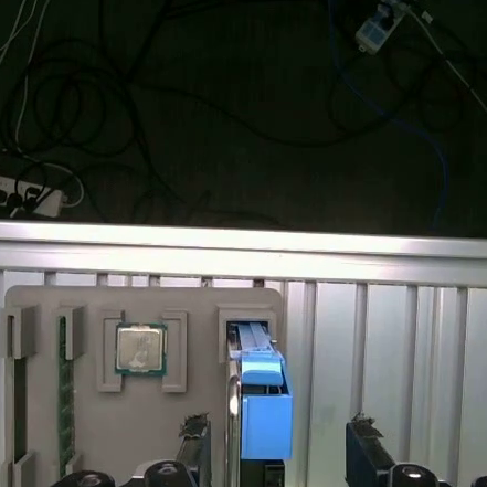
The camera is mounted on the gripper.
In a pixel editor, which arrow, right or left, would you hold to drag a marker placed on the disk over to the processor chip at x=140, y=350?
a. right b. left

b

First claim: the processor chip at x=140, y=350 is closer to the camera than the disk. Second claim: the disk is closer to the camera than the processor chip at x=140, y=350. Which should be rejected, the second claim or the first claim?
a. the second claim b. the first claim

b

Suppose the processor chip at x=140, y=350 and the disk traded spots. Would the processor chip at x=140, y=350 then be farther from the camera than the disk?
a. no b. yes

a

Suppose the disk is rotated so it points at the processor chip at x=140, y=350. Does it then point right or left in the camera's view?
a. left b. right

a

